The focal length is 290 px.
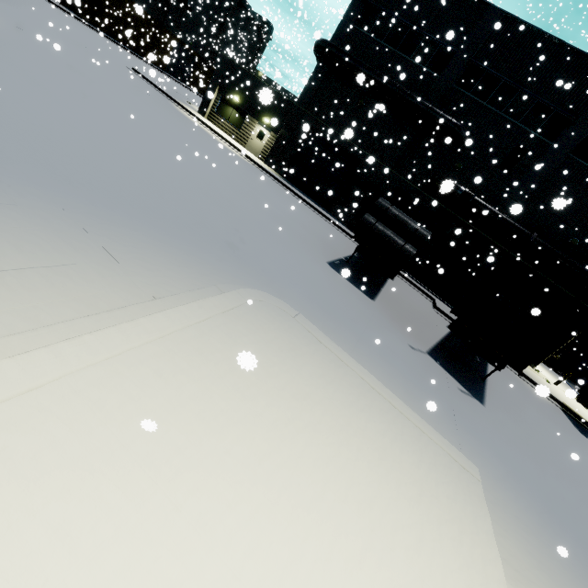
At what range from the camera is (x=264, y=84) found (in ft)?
76.7

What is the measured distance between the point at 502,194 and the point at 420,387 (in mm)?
17580

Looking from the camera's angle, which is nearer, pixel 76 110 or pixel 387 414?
pixel 387 414

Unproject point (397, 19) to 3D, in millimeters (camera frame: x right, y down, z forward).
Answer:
(6795, -18030, 19328)

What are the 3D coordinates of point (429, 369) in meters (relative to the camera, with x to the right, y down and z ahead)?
(4.05, 2.26, 8.78)

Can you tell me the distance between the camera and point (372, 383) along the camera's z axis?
548 centimetres

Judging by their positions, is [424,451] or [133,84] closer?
[424,451]

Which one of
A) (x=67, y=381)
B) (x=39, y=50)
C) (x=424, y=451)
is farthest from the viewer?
(x=39, y=50)

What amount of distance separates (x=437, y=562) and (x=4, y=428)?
4284 millimetres

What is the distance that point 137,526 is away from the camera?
6.71 feet

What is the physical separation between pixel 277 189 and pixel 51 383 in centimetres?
1836

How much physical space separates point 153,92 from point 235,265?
75.6ft

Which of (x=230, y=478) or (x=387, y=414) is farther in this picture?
(x=387, y=414)

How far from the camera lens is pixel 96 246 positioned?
4531mm

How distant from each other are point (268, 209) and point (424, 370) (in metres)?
9.23

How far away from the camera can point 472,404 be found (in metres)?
8.55

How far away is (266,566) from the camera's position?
7.55ft

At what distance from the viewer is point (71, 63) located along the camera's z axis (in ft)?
44.9

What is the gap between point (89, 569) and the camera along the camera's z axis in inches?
69.8

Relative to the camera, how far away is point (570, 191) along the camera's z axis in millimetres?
17531

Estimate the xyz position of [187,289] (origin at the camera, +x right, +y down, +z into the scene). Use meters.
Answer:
(-1.81, -0.07, 5.01)

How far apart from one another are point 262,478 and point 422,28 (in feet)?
85.5

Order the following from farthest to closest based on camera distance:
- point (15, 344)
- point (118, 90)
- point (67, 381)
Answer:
point (118, 90) > point (15, 344) > point (67, 381)
